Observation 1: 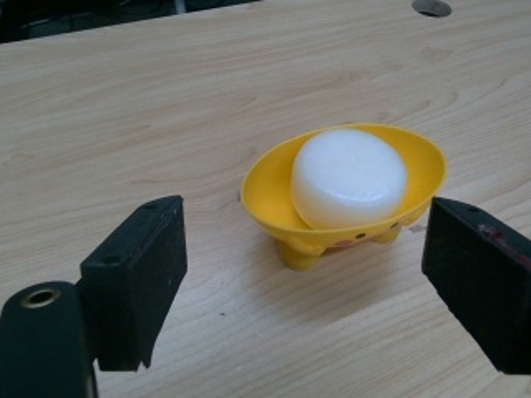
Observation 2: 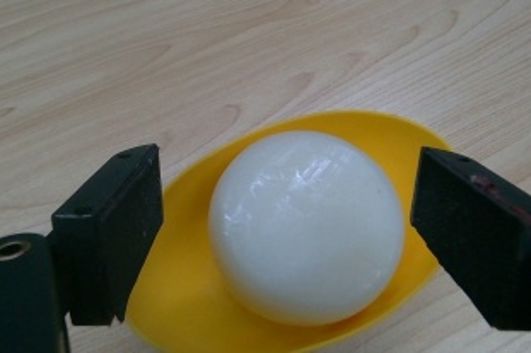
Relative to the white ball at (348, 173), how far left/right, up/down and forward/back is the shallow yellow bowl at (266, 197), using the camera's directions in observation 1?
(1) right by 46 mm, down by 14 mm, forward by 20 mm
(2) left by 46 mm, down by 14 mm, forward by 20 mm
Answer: 2
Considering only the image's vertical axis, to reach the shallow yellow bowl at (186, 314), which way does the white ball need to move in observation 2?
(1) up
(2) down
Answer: 2
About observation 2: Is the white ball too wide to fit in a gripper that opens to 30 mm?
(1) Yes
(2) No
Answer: 1
